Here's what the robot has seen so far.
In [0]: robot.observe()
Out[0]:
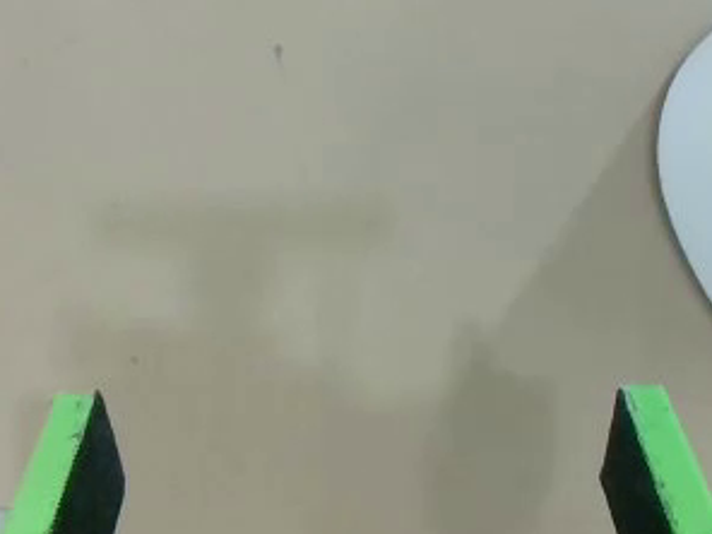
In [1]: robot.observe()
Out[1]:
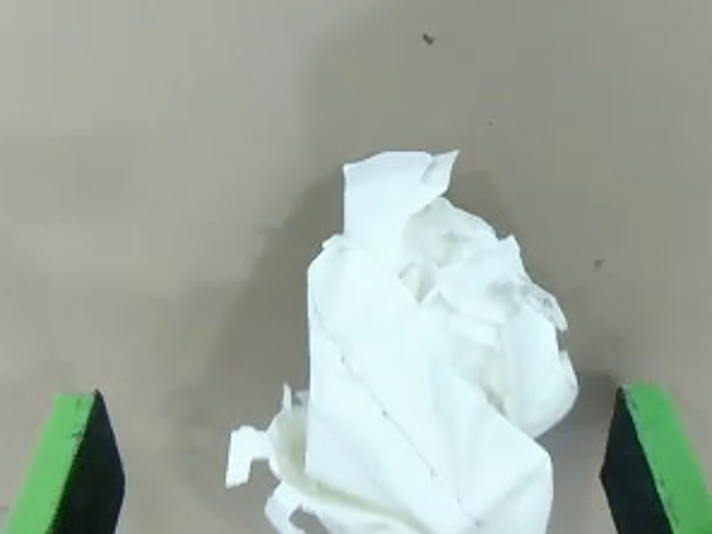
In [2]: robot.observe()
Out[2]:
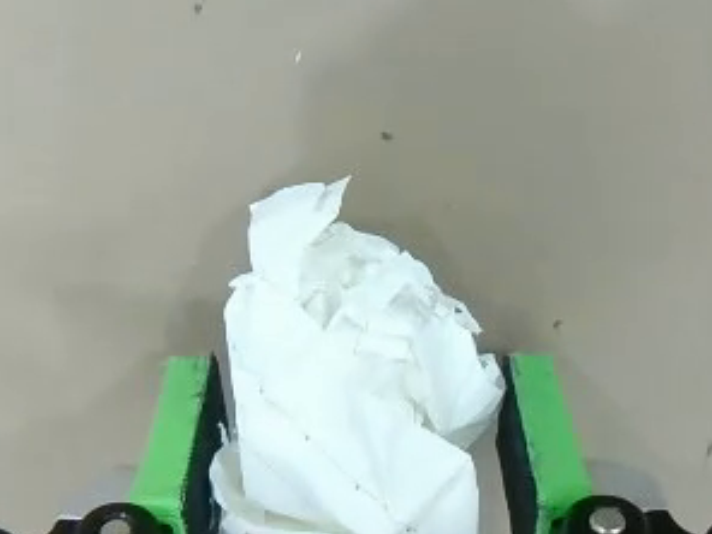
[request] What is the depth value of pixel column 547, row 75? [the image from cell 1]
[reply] 0.120 m
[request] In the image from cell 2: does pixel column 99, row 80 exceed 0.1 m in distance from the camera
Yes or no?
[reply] yes
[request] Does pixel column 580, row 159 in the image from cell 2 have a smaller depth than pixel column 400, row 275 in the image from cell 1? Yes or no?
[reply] no
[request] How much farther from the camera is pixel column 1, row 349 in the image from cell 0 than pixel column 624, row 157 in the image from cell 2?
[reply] 0.100 m
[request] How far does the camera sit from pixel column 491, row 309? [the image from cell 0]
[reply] 0.255 m
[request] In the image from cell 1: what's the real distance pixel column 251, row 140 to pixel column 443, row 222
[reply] 0.036 m
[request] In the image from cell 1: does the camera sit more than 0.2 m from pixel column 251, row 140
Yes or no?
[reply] no
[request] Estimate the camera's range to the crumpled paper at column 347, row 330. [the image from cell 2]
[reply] 0.119 m
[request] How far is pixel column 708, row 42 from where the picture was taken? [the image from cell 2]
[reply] 0.124 m
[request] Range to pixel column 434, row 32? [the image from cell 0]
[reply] 0.254 m
